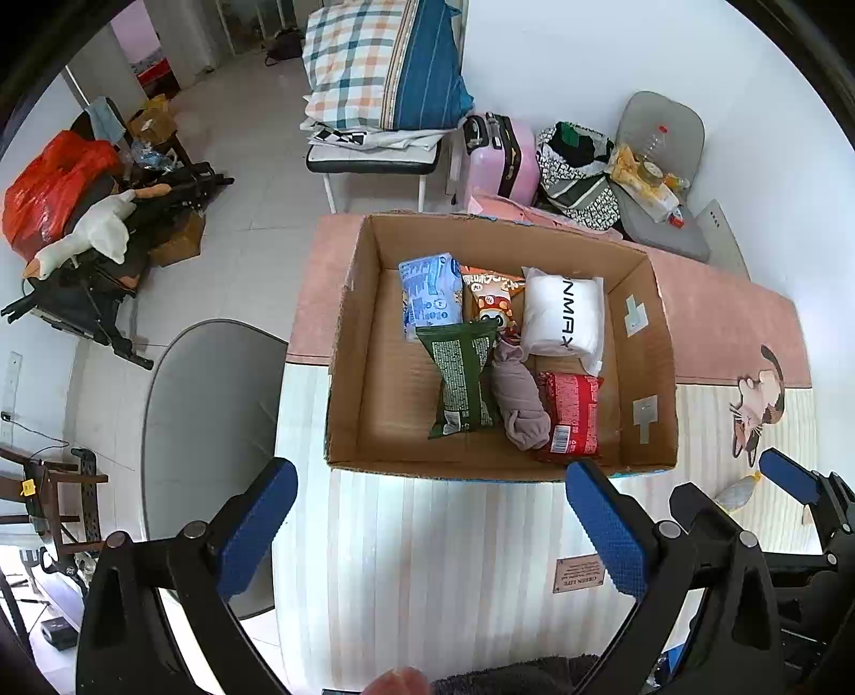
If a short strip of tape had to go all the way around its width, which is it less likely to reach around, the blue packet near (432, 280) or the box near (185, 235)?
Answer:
The box.
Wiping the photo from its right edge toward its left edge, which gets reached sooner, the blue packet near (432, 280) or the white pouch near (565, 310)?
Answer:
The white pouch.
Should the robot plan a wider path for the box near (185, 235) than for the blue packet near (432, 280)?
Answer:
Yes.
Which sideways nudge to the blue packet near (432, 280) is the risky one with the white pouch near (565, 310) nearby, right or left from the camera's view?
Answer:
Right.
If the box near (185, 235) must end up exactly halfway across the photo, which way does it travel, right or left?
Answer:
Right.
